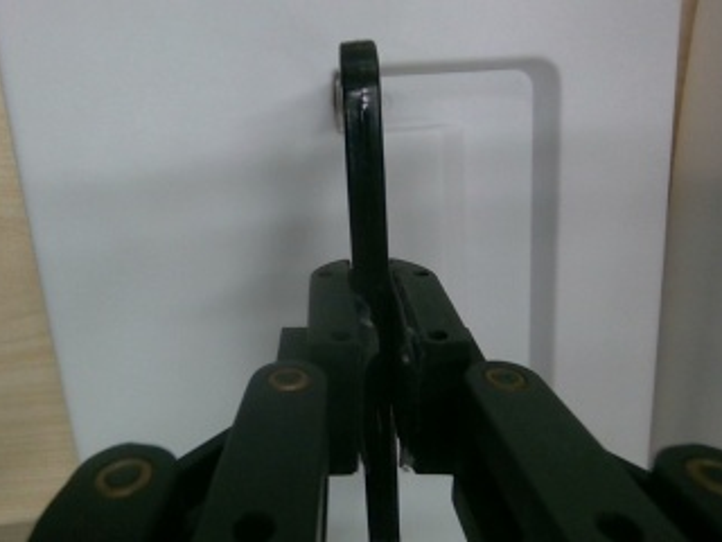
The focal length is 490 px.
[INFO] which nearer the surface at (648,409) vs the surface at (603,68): the surface at (603,68)
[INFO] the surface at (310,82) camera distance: 140 millimeters
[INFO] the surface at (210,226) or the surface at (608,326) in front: the surface at (210,226)
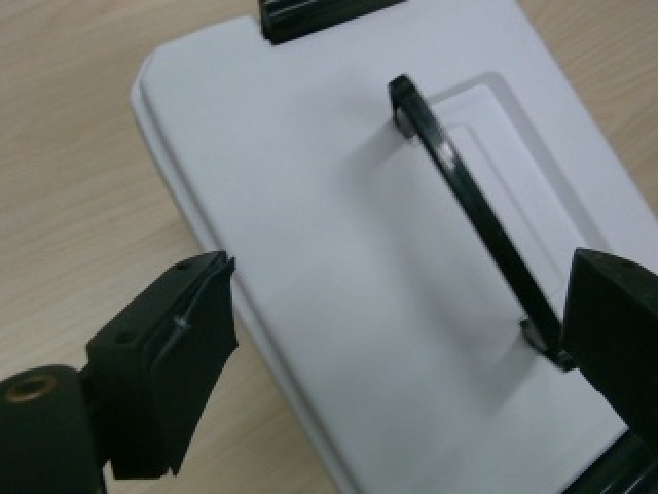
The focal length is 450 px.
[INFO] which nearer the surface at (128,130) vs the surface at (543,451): the surface at (543,451)
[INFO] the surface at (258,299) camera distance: 152 millimeters
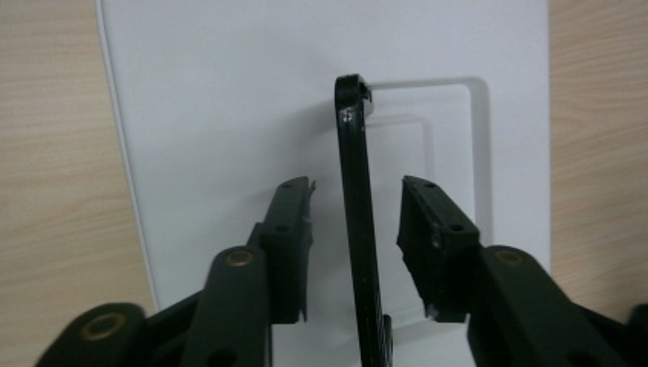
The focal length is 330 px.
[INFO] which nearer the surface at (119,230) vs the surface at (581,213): the surface at (119,230)
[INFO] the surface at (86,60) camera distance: 220 millimeters
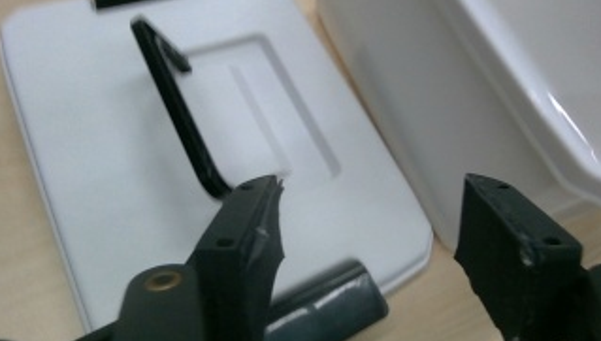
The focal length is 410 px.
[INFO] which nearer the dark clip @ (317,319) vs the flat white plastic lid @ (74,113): the dark clip
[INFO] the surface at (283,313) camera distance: 184 millimeters
